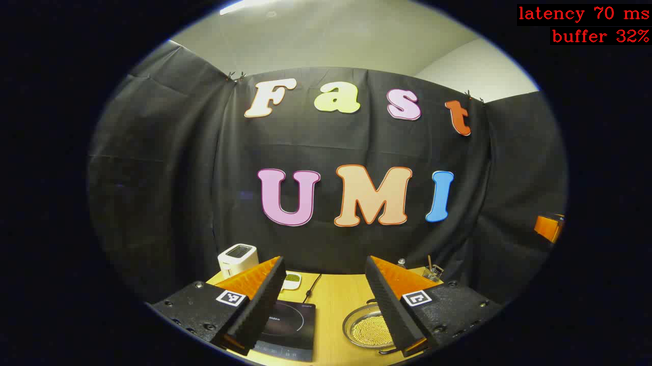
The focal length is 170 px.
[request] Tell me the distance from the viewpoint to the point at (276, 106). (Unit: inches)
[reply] 29.7 inches
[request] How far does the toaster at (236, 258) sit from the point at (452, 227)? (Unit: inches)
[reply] 43.5 inches
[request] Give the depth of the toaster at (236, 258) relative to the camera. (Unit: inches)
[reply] 22.0 inches
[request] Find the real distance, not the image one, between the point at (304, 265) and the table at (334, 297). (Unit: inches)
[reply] 9.9 inches
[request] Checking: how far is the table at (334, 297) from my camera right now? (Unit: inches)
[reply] 21.7 inches
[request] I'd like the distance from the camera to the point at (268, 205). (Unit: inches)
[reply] 29.6 inches
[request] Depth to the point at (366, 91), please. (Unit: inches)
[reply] 27.7 inches
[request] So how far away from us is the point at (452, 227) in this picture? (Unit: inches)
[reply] 27.1 inches
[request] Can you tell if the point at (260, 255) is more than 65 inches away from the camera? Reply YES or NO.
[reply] NO
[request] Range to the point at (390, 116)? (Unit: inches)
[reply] 27.7 inches
